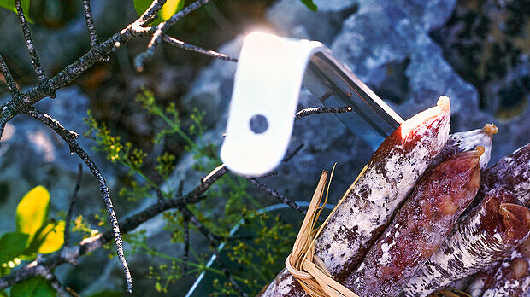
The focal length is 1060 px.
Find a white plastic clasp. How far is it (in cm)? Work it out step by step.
Position in the image: (263, 102)
Edges: (244, 175), (282, 38)
Size in the image = √((282 - 244)² + (175 - 38)²) = 142 px
Physical size ≈ 4.3 cm
Depth = focal length × physical size / size in the image = 1060 × 4.3 / 142 = 32.1 cm
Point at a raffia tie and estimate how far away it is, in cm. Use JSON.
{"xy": [331, 293], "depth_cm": 37.5}
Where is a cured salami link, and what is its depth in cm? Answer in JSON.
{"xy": [366, 283], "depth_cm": 37.8}
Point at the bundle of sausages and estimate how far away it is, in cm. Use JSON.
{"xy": [392, 270], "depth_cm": 37.5}
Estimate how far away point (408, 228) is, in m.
0.368
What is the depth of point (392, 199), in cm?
37.3
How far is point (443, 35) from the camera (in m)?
0.487
